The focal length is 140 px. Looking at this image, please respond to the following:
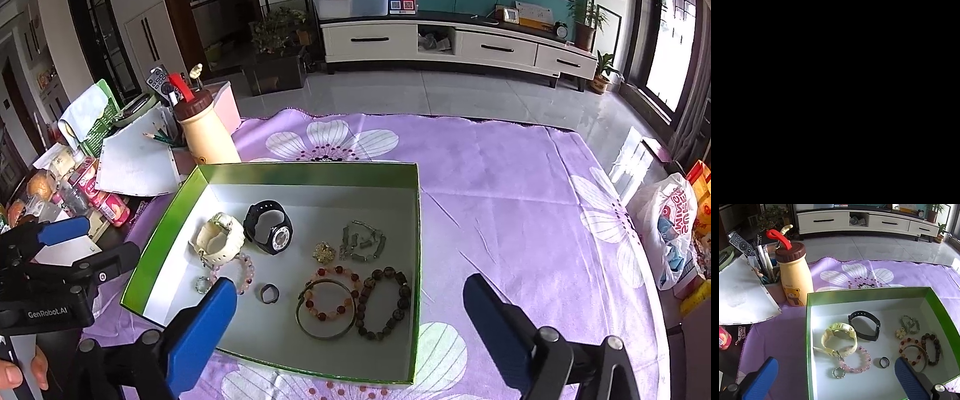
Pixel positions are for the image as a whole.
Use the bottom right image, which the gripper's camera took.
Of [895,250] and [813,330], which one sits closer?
[813,330]

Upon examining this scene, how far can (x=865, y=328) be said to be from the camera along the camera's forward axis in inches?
11.61

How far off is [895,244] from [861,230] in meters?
0.466

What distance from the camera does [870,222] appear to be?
1.585 meters

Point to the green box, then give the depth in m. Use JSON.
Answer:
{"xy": [946, 317], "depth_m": 0.237}

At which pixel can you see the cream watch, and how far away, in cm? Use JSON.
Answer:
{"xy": [839, 338], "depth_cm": 27.7}

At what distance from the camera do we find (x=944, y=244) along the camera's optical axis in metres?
2.019

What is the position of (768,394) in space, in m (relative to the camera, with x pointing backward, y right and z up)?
(-0.193, -0.127, -0.160)

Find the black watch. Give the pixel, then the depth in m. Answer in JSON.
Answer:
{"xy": [865, 324], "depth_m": 0.300}

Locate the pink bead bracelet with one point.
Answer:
(857, 359)

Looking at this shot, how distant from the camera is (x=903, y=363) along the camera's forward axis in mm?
90

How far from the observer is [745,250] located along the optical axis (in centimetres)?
33.4

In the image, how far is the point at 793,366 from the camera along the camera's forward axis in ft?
0.774

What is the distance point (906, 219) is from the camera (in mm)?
1559

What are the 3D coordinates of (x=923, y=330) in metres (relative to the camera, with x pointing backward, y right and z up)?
(-0.289, 0.194, -0.060)

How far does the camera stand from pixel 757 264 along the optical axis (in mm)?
303

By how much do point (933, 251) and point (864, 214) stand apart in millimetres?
1093

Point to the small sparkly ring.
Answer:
(838, 372)

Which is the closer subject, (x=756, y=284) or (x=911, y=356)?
(x=911, y=356)

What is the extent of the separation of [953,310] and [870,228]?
1.620 metres

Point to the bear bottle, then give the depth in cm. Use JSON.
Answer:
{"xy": [795, 277], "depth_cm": 28.2}

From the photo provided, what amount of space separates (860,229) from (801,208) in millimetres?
759

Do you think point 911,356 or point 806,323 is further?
point 911,356
